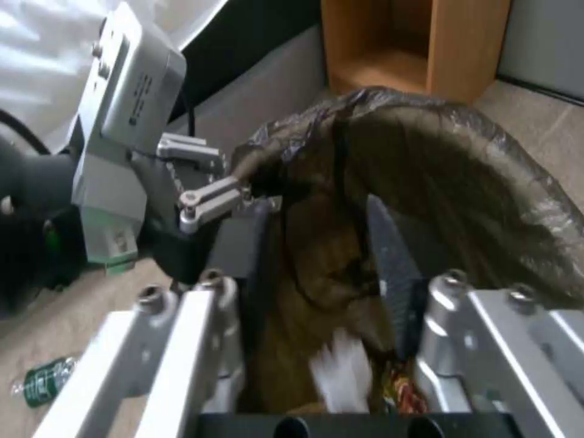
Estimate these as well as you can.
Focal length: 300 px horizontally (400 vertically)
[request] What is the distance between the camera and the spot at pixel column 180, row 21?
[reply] 60.8 cm
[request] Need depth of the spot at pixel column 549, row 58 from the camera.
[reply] 76.0 cm
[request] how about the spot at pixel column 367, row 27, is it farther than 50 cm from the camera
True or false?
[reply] true
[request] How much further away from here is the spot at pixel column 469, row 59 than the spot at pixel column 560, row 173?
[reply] 10.6 cm
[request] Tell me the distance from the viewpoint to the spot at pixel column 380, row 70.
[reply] 91.2 cm
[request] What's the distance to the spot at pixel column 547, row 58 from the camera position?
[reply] 76.2 cm
